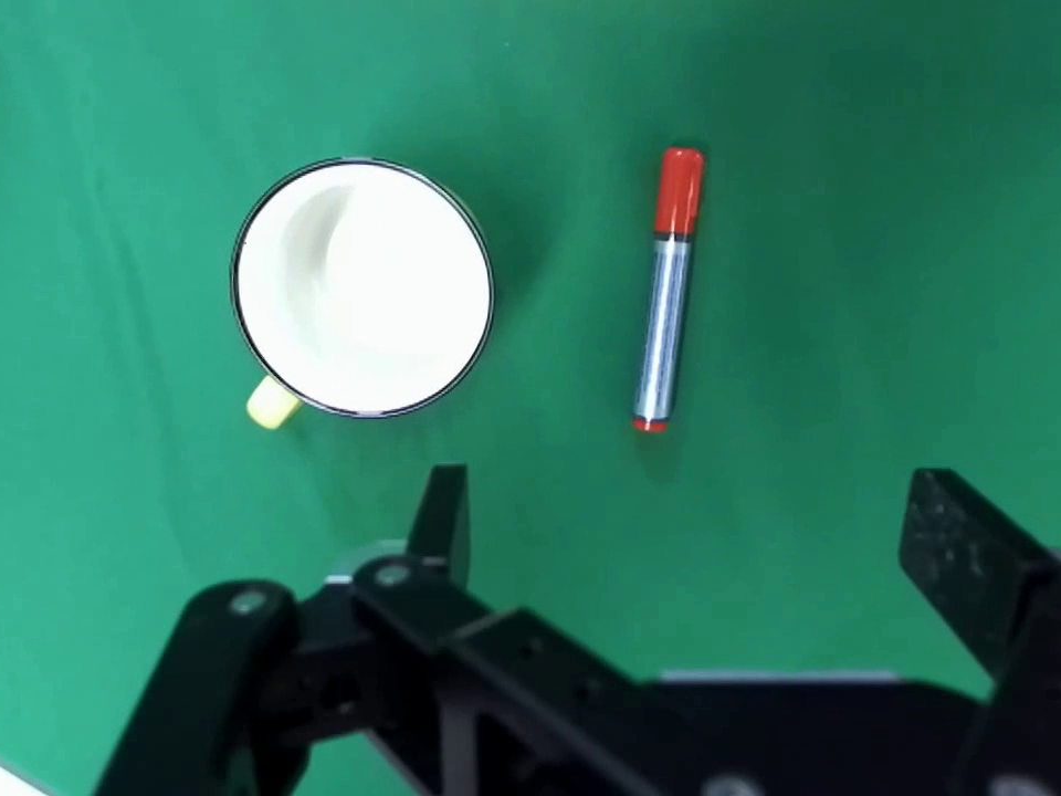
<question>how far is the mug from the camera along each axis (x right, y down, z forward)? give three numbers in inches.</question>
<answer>(-3.2, -2.5, 14.6)</answer>
